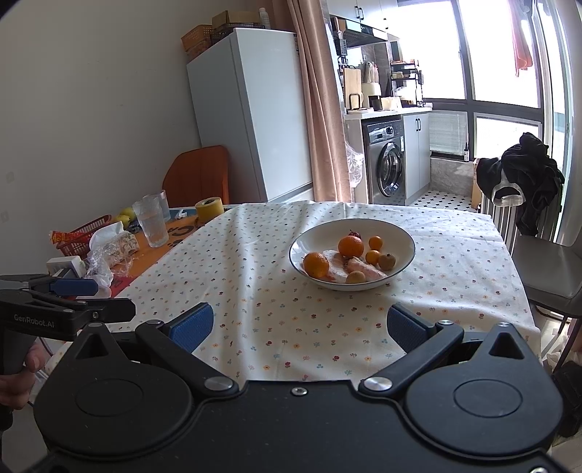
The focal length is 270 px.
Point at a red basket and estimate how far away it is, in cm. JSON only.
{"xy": [82, 237], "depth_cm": 62.0}
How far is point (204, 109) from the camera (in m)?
1.277
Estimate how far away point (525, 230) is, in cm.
90.4
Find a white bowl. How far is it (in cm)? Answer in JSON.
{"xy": [400, 237], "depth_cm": 43.9}
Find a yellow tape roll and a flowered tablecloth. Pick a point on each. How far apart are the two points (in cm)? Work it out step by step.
Yellow tape roll: pixel (209, 207), depth ≈ 71.8 cm
Flowered tablecloth: pixel (255, 273), depth ≈ 46.4 cm
Gap across the image ≈ 22.5 cm
Depth gap = 71.8 − 46.4 = 25.4 cm
Total distance = √(gap across the image² + depth gap²) = √(22.5² + 25.4²) = 33.9 cm
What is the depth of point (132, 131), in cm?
115.1
